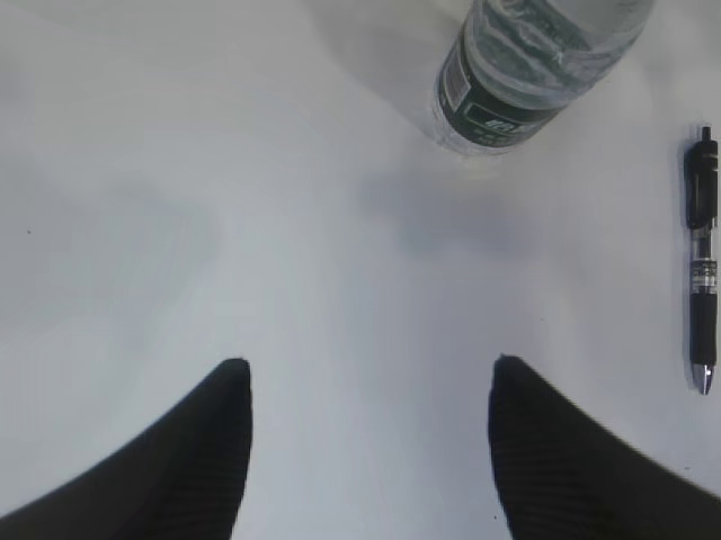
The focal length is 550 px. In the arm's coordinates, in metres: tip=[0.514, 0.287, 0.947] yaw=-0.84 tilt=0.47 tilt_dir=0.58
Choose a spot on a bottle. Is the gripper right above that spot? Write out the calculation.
Bottle: pixel (524, 56)
Going straight down, the gripper lands at: (340, 345)
Gap right in the image: about 0.058 m
Gap up in the image: about 0.107 m
Image right, in the arm's axes = (cos(yaw), sin(yaw)) = (cos(-0.84), sin(-0.84)) = (0.667, -0.745)
Image up, in the arm's axes = (-sin(yaw), cos(yaw)) = (0.745, 0.667)
Move = gap right * image right + gap up * image up = 0.058 * (0.667, -0.745) + 0.107 * (0.745, 0.667) = (0.118, 0.028) m
Target = tip + move = (0.514, 0.287) + (0.118, 0.028) = (0.632, 0.315) m
Distance to move = sqrt(0.118^2 + 0.028^2) = 0.121 m
Lined up (within 0.02 m)? 0.121 >= 0.02, so no
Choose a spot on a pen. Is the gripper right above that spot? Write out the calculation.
Pen: pixel (702, 158)
Going straight down, the gripper lands at: (340, 345)
Gap right in the image: about 0.189 m
Gap up in the image: about 0.100 m
Image right, in the arm's axes = (cos(yaw), sin(yaw)) = (cos(-0.84), sin(-0.84)) = (0.667, -0.745)
Image up, in the arm's axes = (-sin(yaw), cos(yaw)) = (0.745, 0.667)
Move = gap right * image right + gap up * image up = 0.189 * (0.667, -0.745) + 0.100 * (0.745, 0.667) = (0.201, -0.074) m
Target = tip + move = (0.514, 0.287) + (0.201, -0.074) = (0.715, 0.213) m
Distance to move = sqrt(0.201^2 + (-0.074)^2) = 0.214 m
Lined up (within 0.02 m)? 0.214 >= 0.02, so no
